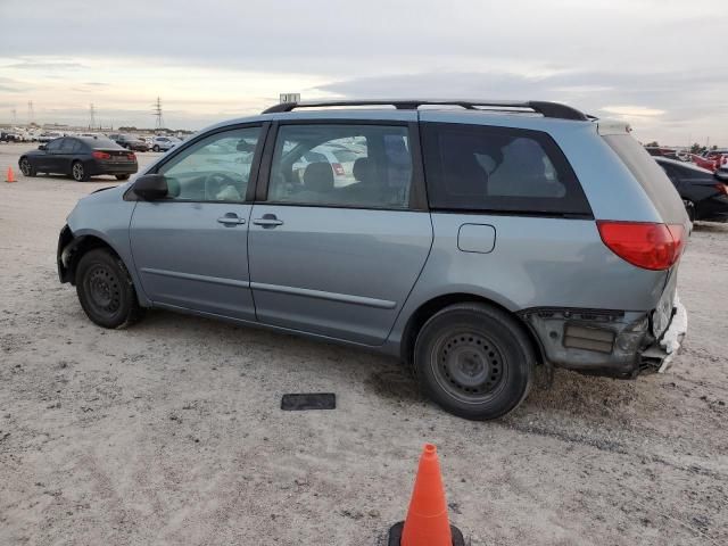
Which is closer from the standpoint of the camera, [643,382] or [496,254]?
[496,254]

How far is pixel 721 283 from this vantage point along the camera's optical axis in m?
7.13

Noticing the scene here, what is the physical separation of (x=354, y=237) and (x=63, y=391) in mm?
2115

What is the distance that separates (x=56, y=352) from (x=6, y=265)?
11.1 ft

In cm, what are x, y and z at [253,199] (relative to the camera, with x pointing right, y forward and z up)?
(-76, 405, 50)

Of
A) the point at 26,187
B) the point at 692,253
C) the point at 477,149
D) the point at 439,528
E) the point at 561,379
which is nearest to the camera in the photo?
the point at 439,528

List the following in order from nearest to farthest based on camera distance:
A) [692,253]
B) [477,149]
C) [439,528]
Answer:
[439,528]
[477,149]
[692,253]

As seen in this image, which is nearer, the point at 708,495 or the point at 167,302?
the point at 708,495

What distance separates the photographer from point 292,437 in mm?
3301

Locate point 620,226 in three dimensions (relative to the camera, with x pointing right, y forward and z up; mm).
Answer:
(1299, 3002, 233)

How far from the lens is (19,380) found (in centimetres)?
395

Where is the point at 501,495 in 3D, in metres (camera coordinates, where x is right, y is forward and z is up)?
(0.65, 2.82, -1.06)

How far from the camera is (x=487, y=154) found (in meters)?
3.37

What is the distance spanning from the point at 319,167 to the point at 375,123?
1.59ft

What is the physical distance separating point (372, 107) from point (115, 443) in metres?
2.54

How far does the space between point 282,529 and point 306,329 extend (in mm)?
1615

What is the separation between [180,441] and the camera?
3.23 meters

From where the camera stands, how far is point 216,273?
4.22 m

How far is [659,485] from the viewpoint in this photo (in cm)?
293

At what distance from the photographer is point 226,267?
4.16 meters

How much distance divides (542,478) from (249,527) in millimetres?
1447

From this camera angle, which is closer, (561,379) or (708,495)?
(708,495)

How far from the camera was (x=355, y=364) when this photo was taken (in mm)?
4371
